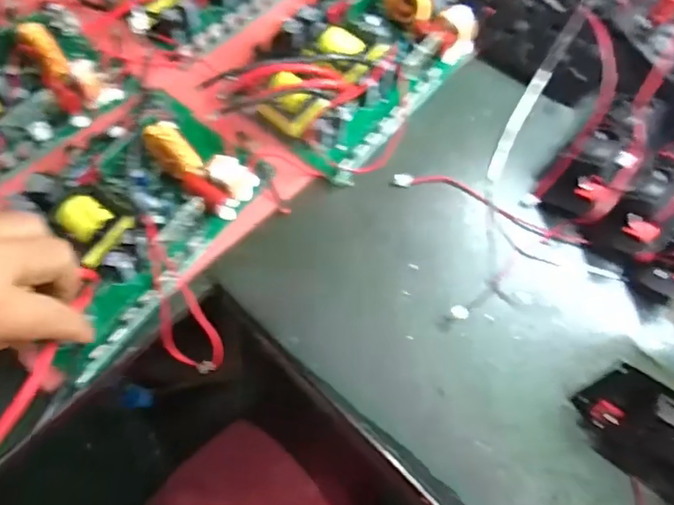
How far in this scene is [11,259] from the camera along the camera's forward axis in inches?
10.05

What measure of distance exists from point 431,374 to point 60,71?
0.375 meters

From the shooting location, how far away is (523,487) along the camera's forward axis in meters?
0.348

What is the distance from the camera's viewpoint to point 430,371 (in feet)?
1.225

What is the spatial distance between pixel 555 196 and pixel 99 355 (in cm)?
35.4

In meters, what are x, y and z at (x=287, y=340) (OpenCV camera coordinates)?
(-0.035, 0.062, 0.372)

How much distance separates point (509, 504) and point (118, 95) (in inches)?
16.74

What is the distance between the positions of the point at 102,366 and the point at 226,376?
0.739m

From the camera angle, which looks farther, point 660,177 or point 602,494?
point 660,177

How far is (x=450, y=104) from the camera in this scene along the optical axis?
1.525 ft

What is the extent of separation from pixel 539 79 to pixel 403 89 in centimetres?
11.3

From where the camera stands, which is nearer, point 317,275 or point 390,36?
point 317,275

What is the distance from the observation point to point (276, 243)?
39.9cm

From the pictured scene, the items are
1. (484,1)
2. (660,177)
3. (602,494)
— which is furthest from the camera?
(484,1)

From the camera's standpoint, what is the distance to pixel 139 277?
0.384 meters

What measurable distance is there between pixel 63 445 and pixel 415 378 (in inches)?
36.21

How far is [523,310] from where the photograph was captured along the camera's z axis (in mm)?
396

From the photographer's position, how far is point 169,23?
46.5 centimetres

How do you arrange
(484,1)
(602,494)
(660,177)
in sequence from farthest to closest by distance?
(484,1) → (660,177) → (602,494)

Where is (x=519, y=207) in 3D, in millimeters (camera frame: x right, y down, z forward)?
(142, -35, 430)

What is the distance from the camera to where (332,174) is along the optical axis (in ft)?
1.372

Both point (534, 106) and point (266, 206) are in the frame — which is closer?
point (266, 206)

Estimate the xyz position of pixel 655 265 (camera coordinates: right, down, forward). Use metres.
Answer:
(0.230, 0.010, 0.403)
